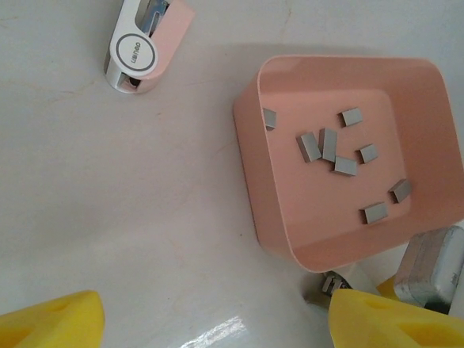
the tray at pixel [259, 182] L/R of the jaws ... right
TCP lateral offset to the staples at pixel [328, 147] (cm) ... right 8.8
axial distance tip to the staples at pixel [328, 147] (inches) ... 6.4
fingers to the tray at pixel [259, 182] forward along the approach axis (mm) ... 106
